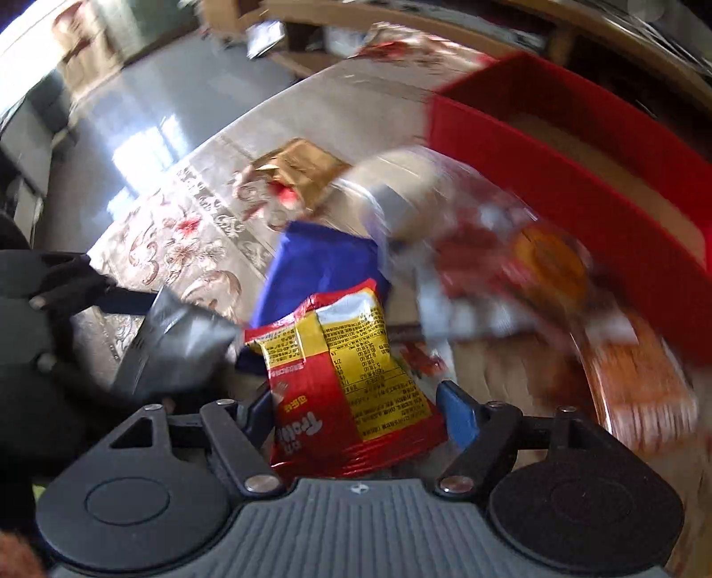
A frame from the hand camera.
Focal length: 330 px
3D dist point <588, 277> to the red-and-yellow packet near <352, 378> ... 15.6 centimeters
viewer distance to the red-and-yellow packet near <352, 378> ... 11.7 centimeters
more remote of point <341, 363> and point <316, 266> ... point <316, 266>
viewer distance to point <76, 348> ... 19.6 centimeters
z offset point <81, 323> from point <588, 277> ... 4.0 centimeters
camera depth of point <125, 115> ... 116.6 centimeters
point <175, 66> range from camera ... 131.5 centimeters
